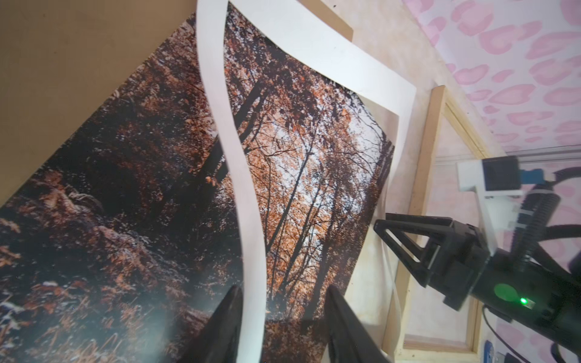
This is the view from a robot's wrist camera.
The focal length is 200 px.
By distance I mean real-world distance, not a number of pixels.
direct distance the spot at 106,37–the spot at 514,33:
0.620 m
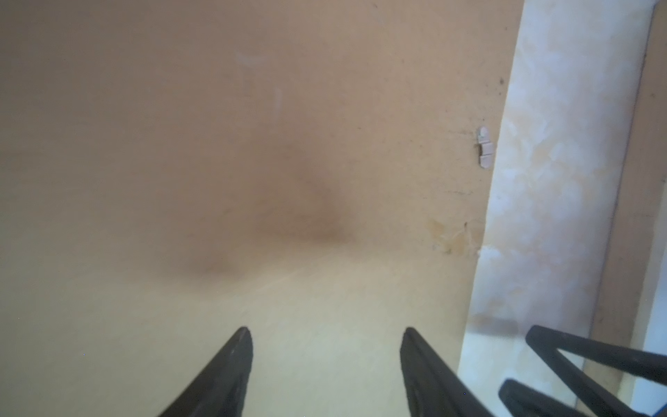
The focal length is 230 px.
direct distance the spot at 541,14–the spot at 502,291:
0.166 m
